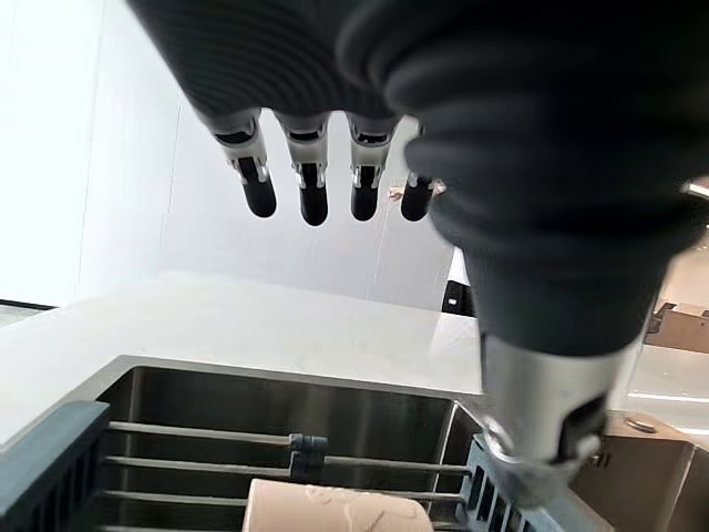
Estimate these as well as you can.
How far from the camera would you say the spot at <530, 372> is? 74 mm.
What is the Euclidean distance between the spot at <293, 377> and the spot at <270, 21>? 356 mm.
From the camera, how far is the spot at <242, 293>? 792 mm.
